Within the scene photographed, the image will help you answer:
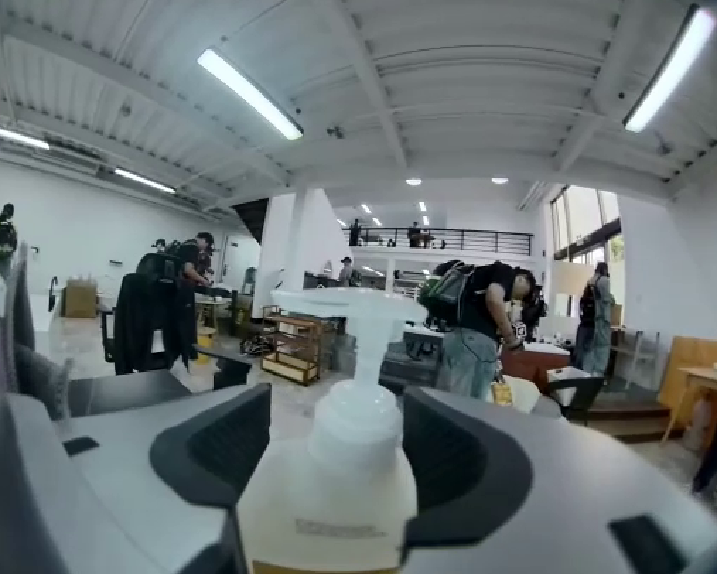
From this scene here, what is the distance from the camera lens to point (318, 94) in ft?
5.560

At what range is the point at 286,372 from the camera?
228.5 cm

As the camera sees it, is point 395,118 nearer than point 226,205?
Yes

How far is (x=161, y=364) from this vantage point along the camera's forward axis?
1154 mm

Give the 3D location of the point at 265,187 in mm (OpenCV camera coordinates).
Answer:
(-1704, -1875, 3517)

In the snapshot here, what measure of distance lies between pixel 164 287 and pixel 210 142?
2.613m

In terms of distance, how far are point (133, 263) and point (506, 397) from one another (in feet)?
20.793

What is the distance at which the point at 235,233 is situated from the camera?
4.979m

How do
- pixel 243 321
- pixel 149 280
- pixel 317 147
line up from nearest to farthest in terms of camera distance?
pixel 149 280
pixel 317 147
pixel 243 321

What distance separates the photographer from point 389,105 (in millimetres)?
1756

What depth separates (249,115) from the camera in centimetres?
193.0

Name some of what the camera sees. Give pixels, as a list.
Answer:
- soap dispenser [327, 501]

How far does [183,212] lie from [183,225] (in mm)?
312

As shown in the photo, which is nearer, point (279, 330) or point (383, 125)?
point (383, 125)

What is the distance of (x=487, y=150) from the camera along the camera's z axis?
228.4 centimetres

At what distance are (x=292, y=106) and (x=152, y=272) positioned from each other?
217.7cm

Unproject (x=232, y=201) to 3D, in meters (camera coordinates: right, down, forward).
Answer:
(-2.670, -1.863, 3.923)

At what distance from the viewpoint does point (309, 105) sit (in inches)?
72.76
